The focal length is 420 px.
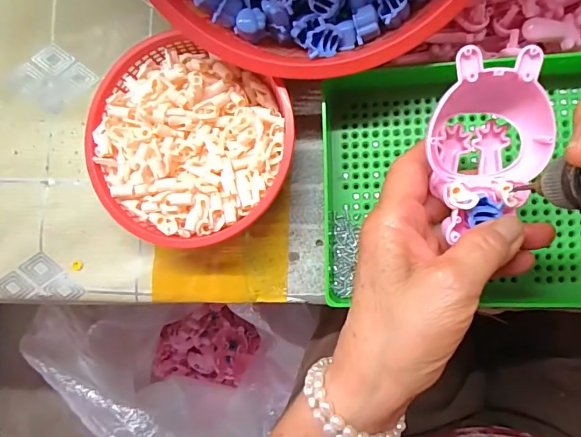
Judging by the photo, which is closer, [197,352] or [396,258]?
[396,258]

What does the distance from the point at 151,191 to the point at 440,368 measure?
19.5 centimetres

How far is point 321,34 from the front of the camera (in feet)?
0.80

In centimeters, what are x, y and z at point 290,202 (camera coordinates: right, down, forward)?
(0.0, -1.1, 30.0)

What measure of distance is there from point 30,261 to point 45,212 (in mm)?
40

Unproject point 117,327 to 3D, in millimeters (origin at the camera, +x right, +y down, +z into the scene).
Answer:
(-253, 161, 622)

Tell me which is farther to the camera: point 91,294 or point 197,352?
point 197,352

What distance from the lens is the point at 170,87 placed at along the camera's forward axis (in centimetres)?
27.1

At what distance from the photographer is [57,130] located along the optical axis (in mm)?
342

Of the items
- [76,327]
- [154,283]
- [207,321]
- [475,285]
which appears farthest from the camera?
[207,321]

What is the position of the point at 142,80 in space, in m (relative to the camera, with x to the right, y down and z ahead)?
(-0.098, -0.091, 0.280)

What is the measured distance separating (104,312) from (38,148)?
297 millimetres

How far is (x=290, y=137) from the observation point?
254 mm

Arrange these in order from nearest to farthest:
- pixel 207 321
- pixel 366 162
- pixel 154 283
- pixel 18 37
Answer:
1. pixel 366 162
2. pixel 154 283
3. pixel 18 37
4. pixel 207 321

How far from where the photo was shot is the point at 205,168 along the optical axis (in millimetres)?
275

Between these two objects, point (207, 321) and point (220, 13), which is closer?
point (220, 13)

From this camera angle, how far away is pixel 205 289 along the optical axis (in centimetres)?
30.3

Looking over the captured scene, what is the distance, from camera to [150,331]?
2.304 ft

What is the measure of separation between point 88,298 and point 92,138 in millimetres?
124

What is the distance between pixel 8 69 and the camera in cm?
34.8

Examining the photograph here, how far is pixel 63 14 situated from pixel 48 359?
46.1 cm

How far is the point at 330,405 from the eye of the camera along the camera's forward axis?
0.19 metres

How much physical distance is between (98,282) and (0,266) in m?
0.08
